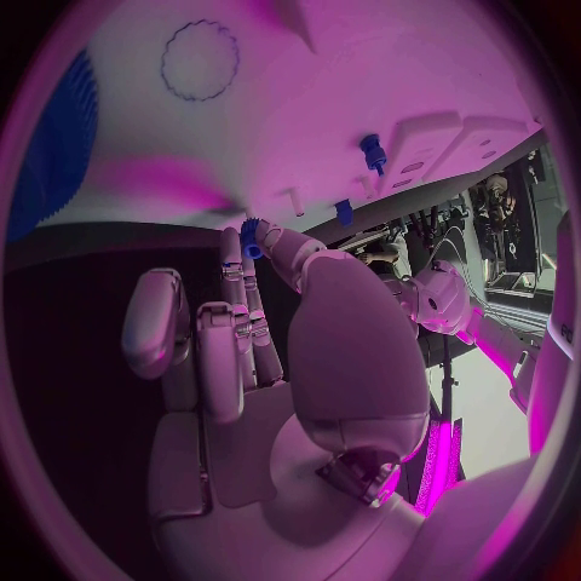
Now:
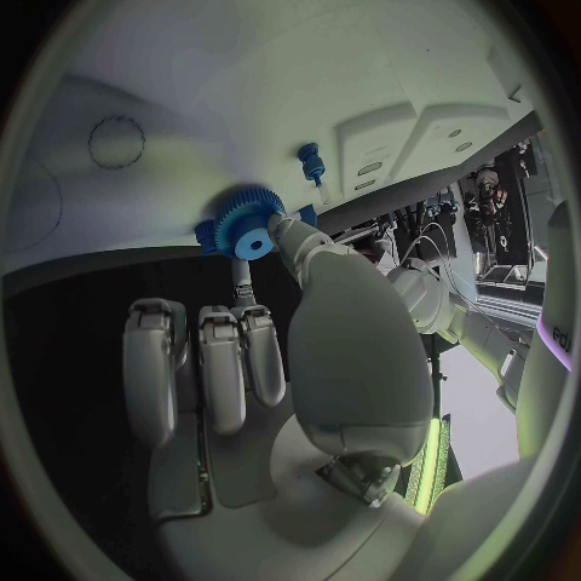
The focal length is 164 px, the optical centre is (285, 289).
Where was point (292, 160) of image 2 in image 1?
[353, 149]
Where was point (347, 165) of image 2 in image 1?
[398, 161]
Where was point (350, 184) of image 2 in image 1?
[391, 181]
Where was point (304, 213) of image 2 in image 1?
[341, 207]
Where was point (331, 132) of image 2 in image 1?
[393, 127]
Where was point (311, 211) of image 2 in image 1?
[348, 205]
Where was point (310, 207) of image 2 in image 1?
[346, 202]
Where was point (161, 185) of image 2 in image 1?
[222, 146]
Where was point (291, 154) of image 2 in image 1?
[353, 143]
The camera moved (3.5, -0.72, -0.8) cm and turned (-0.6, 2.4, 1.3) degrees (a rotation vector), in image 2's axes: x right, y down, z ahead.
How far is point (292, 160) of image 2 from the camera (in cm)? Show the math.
In image 1: (353, 149)
Lens distortion: too large to triangulate
Depth by eye ≈ 9.9 cm
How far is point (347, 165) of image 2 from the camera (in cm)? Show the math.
In image 1: (398, 161)
Lens distortion: too large to triangulate
Depth by eye ≈ 10.8 cm
